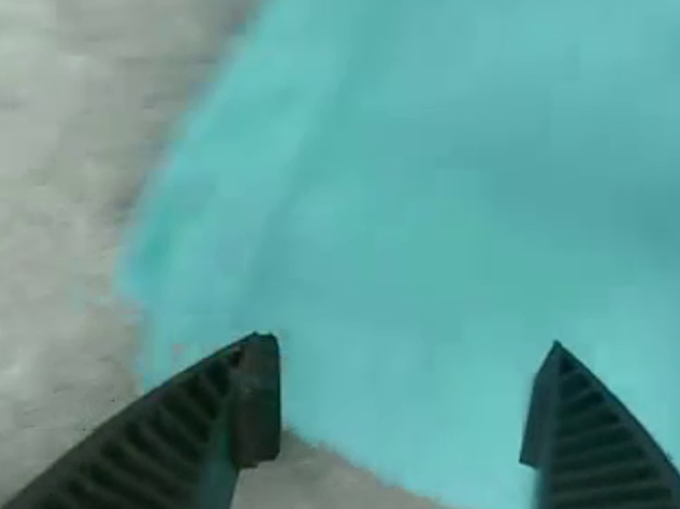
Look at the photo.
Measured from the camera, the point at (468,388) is 7.8 inches away.
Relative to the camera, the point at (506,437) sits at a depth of 8.0 inches.
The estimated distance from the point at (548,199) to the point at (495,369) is 1.7 inches.
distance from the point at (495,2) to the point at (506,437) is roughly 4.0 inches
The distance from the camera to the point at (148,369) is 7.7 inches.
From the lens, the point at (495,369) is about 7.8 inches away.
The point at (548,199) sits 7.4 inches from the camera.
